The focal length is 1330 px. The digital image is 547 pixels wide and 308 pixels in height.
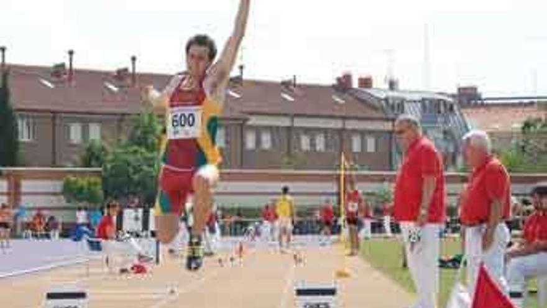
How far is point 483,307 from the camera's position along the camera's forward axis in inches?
344

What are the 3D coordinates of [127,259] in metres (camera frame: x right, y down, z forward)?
(-3.52, 2.52, 31.89)

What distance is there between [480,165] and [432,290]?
1428mm

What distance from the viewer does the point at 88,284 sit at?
27.1 m

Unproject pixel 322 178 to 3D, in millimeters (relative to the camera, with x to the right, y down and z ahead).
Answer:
(2819, 1436, 76688)

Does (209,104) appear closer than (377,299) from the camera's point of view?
Yes

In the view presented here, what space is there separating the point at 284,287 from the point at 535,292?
5415 mm

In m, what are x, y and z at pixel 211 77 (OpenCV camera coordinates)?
(-0.55, -0.68, 11.79)

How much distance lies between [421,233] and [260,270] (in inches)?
681

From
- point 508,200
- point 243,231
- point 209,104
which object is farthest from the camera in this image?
point 243,231

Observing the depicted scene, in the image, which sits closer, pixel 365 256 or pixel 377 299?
pixel 377 299

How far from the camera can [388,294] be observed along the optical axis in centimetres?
2242

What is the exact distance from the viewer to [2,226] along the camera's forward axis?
50.2 metres

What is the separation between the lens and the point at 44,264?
36156 mm

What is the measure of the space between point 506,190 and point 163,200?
3.88 m

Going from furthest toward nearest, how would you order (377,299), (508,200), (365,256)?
(365,256), (377,299), (508,200)

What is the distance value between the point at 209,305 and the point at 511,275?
5613 mm

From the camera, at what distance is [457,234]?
58250 millimetres

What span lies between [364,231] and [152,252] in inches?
971

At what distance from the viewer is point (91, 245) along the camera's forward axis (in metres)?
33.4

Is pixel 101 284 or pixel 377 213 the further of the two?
pixel 377 213

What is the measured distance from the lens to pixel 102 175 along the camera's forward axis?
7638 cm

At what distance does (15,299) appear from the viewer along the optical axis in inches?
897
